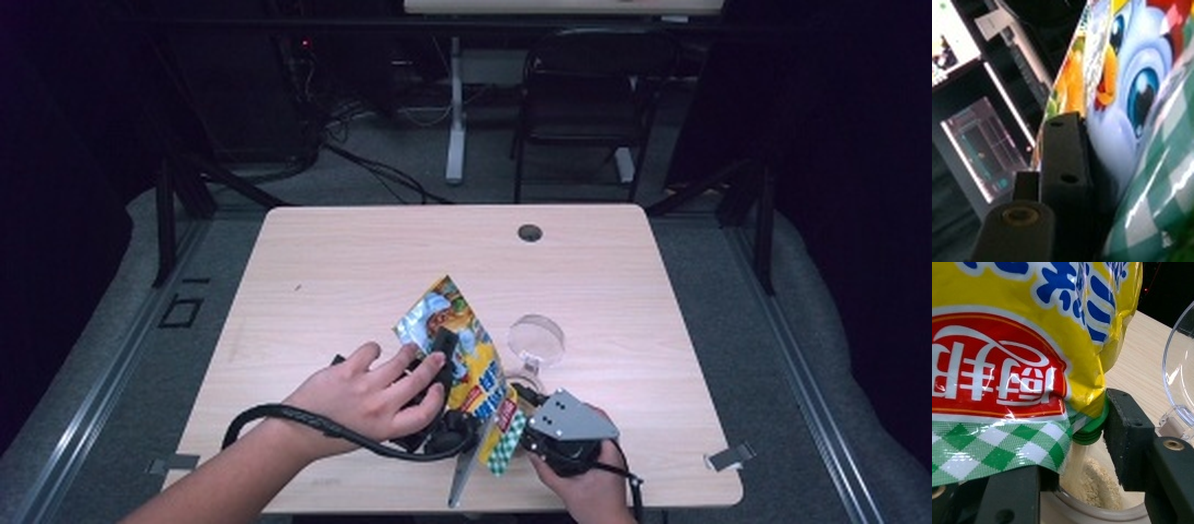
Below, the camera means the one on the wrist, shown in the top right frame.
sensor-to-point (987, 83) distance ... 1.94 meters
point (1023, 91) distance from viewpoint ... 2.02 meters
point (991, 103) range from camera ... 1.95 meters
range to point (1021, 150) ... 1.97 meters
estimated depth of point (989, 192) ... 1.98 meters
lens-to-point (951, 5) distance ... 1.86 meters
